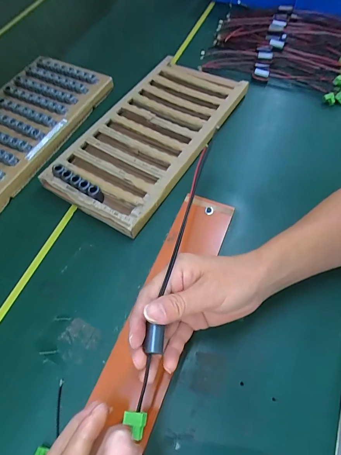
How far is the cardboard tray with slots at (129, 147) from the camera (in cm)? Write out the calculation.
Endpoints: (196, 70), (84, 213)
Actual span ≈ 30.1 cm
Span in pixels = sqrt((196 - 84)^2 + (213 - 70)^2) = 182 px
Focal length ≈ 300 px
Distance = focal length * actual span / span in pixels = 300 * 30.1 / 182 = 49.6 cm
